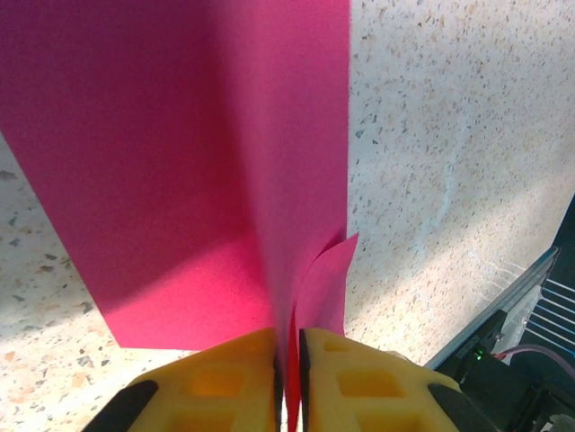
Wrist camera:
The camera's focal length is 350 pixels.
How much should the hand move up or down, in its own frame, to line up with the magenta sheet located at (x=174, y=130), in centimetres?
Up 5 centimetres.
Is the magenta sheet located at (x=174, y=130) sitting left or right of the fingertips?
Left.
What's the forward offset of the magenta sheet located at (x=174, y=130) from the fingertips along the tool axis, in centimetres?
About 2 centimetres.
